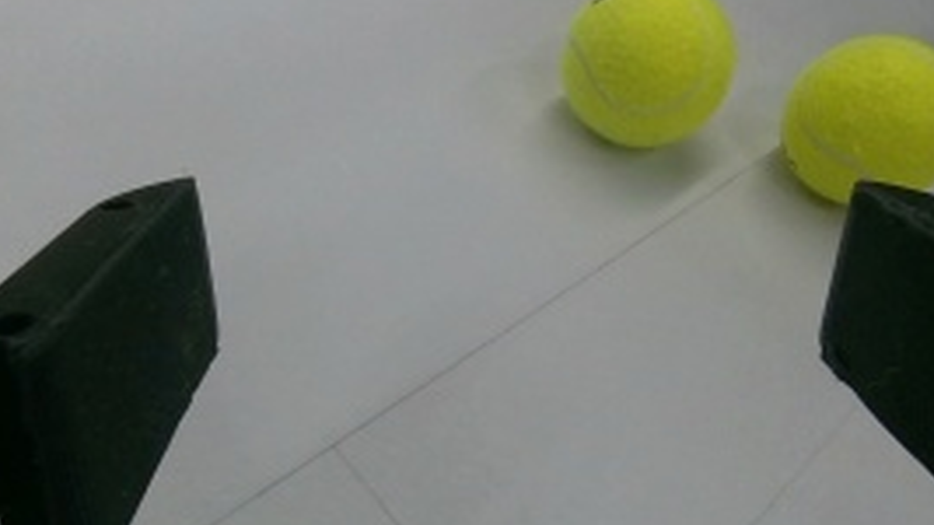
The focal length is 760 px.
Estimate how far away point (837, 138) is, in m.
0.282
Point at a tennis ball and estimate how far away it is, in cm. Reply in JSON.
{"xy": [648, 50], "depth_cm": 27.0}
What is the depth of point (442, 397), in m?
0.223
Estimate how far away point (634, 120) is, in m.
0.285
